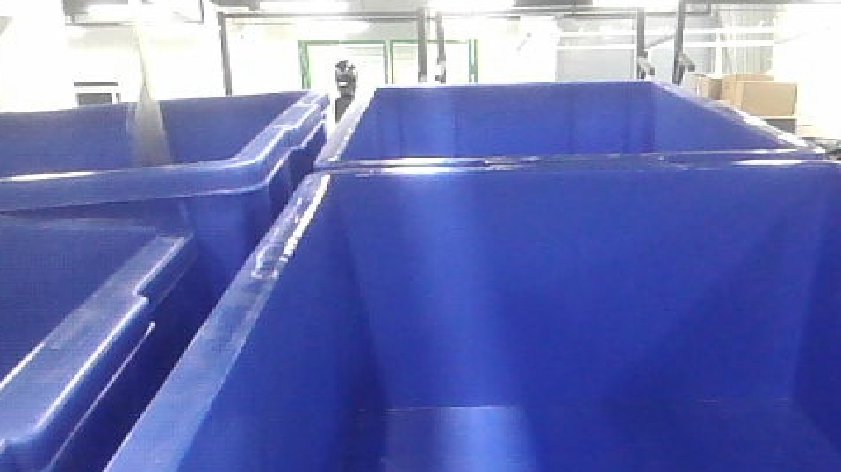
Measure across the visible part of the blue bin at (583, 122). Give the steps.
Real size ~ 34.2 cm
Edge pixels: (337, 128), (756, 118)
Size in pixels = sqrt((756 - 337)**2 + (128 - 118)**2) = 419 px
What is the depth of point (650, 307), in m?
0.582
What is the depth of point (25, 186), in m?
0.450
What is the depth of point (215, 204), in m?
0.459
